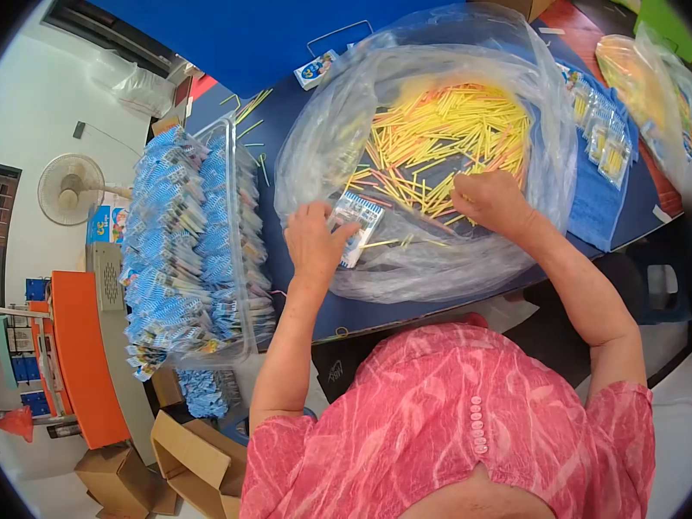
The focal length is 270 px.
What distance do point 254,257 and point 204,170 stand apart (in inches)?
8.26

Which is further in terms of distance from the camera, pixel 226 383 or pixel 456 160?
pixel 226 383

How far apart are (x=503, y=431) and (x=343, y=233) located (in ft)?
1.077

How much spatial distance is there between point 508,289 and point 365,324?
237 millimetres

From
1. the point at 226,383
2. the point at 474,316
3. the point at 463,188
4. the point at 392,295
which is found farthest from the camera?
the point at 226,383

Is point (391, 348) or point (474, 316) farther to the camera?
point (474, 316)

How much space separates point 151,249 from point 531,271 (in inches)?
25.01

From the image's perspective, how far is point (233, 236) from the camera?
1.220 ft

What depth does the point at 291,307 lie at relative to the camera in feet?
1.137

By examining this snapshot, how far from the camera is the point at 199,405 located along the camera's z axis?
112.0 cm

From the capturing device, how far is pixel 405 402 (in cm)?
24.1

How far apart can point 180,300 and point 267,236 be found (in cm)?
21.2

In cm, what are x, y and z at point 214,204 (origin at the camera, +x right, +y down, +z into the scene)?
(-24.3, -10.2, 44.1)

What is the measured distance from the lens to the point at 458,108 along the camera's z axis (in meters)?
0.372

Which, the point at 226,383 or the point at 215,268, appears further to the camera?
the point at 226,383

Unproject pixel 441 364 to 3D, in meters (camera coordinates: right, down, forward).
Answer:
(0.112, 0.125, 0.283)

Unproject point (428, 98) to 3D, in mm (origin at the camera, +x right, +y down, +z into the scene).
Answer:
(143, -287, 395)

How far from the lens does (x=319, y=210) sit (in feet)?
1.239

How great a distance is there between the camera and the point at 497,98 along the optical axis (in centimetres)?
35.4

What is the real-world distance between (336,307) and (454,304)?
0.194 m

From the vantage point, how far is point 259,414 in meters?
0.305

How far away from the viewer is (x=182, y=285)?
394 millimetres

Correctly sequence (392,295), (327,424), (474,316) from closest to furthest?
(327,424) < (392,295) < (474,316)
